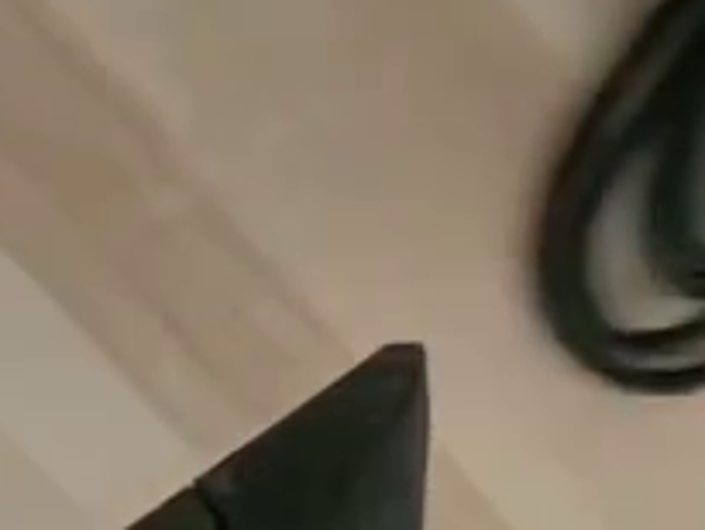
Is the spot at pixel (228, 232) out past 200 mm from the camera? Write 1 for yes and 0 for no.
0
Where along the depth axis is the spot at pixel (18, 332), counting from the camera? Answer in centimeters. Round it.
14 cm
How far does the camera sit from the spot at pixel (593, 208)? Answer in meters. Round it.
0.13 m
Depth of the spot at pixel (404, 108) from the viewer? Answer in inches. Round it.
5 in
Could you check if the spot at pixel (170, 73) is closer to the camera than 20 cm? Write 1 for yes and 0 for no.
1
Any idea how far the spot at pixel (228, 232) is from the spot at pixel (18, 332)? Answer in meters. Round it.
0.03 m
